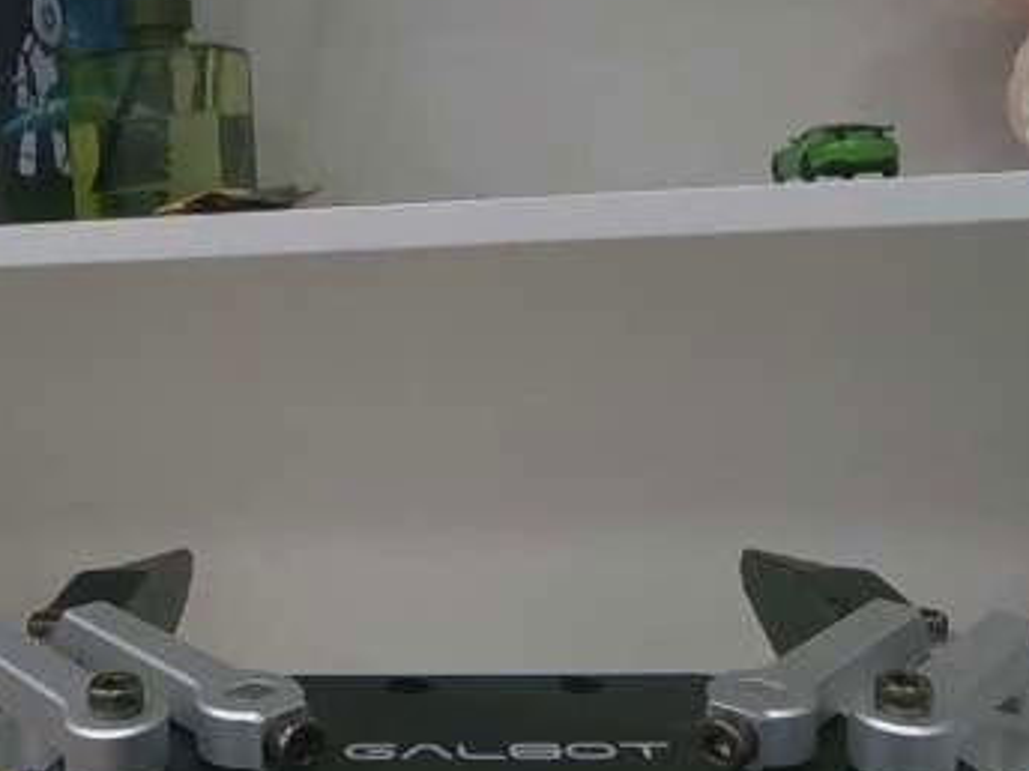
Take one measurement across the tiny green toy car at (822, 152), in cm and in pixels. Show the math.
Real size ≈ 5.7 cm
Edges: (774, 156), (900, 147)
Apparent size = √((900 − 774)² + (156 − 147)²) = 126 px
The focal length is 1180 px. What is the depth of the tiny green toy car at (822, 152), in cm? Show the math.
Depth = focal length × real size ÷ apparent size = 1180 × 5.7 ÷ 126 = 53.4 cm
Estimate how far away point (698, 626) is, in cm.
71.7
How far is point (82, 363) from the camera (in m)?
0.776
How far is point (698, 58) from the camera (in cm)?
68.4
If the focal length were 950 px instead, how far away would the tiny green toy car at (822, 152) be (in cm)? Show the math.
Depth = focal length × real size ÷ apparent size = 950 × 5.7 ÷ 126 = 43.0 cm
